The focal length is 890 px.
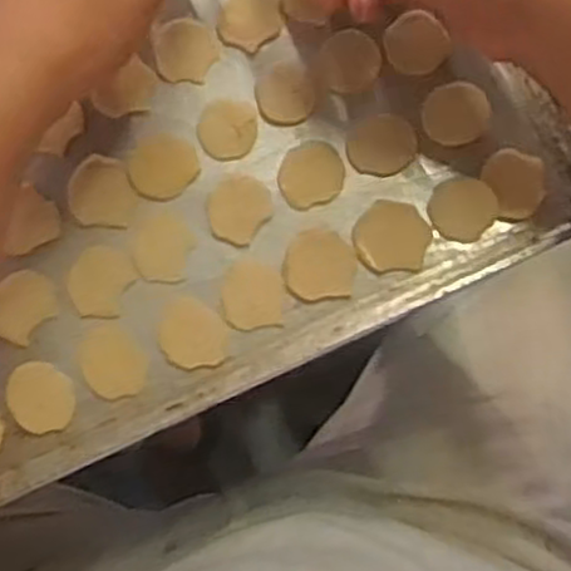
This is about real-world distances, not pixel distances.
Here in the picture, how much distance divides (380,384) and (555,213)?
0.842ft

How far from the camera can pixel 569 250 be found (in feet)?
2.175

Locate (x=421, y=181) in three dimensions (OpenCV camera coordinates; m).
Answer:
(0.064, -0.049, 0.420)

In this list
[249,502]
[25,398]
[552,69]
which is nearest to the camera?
[552,69]

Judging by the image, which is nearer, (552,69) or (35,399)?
(552,69)

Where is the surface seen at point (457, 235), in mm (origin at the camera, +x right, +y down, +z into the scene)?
(80, -24, 419)

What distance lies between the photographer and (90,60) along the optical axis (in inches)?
13.38

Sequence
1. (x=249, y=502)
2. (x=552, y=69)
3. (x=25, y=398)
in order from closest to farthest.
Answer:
(x=552, y=69) → (x=25, y=398) → (x=249, y=502)

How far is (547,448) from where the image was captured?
0.590 m

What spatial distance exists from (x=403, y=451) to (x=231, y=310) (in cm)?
22.9

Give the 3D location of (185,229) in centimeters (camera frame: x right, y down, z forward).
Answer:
(-4.7, -2.7, 41.7)

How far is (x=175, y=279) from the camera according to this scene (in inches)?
16.32

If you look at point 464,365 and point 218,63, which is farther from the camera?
point 464,365

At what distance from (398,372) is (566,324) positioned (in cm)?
12.1

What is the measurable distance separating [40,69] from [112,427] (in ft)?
0.534

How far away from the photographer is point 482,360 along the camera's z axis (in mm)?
621

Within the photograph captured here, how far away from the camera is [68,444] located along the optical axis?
0.402 meters

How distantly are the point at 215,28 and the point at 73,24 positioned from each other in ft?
0.361

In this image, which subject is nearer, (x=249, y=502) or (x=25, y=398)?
(x=25, y=398)

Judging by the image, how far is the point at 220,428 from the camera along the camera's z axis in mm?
1214

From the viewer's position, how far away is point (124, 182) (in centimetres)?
41.8

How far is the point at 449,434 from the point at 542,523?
75mm

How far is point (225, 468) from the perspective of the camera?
1213 mm
